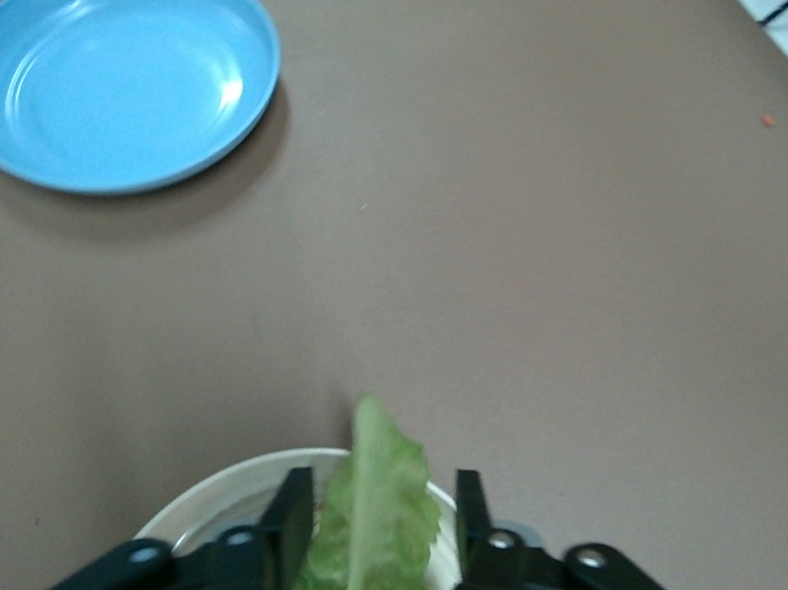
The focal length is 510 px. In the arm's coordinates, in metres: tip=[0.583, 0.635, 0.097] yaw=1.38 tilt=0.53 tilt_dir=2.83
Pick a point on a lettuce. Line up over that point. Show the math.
Lettuce: at (360, 578)
Going straight down, the gripper lands at: (385, 505)
Offset right in the image: about -0.011 m
Offset up in the image: about -0.029 m
Image right, in the arm's axes = (cos(yaw), sin(yaw)) = (cos(1.38), sin(1.38)) = (0.190, 0.982)
Image up, in the arm's axes = (-sin(yaw), cos(yaw)) = (-0.982, 0.190)
Move = offset right * image right + offset up * image up = -0.011 * (0.190, 0.982) + (-0.029) * (-0.982, 0.190) = (0.026, -0.016) m
Target = tip + move = (0.583, 0.635) + (0.026, -0.016) = (0.609, 0.619) m
Length of the move = sqrt(0.026^2 + (-0.016)^2) = 0.031 m
Lined up before moving (within 0.02 m)? 0.031 >= 0.02, so no
